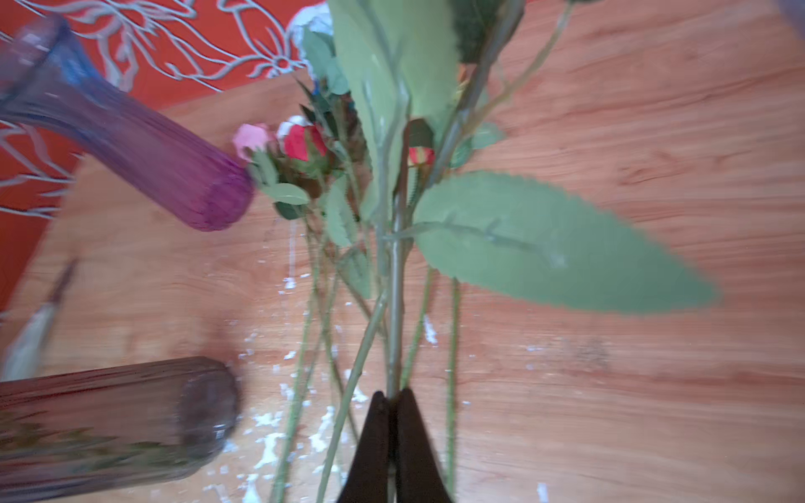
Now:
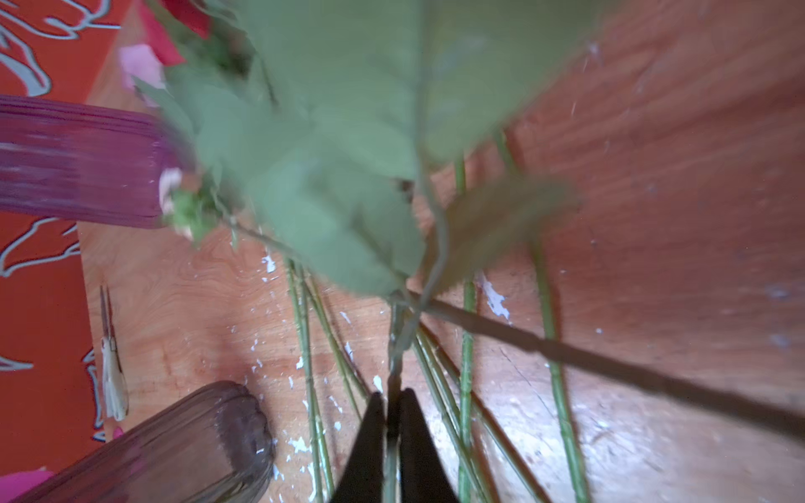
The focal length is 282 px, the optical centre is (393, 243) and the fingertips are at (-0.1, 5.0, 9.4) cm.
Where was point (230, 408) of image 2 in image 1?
[205, 380]
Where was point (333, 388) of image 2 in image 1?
[312, 375]
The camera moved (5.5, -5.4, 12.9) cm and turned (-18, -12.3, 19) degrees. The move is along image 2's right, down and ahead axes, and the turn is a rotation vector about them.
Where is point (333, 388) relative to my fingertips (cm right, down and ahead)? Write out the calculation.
In image 1: (312, 375)
Lens distortion: small
Without the rotation = (312, 375) rotated by (18, 12.3, -19) degrees = (406, 285)
Shift in y = 285 − 388 = -103 px
Pixels from centre = 285 − 243 = 42 px
Depth = (focal length × move down − pixels from centre × move ahead) / shift = (282 × (-5.4) − 42 × 12.9) / (-103) = (-1522.8 − 541.8) / (-103) = -2064.6 / (-103) = 20.0 cm
Right of the camera ≈ -4.3 cm
Down from the camera ≈ 9.7 cm
Offset = (right, down, depth) − fingertips = (-4.3, 9.7, 20.0) − (-0.1, 5.0, 9.4) = (-4.2, 4.7, 10.6) cm
Would closing now pinch that exact spot? no
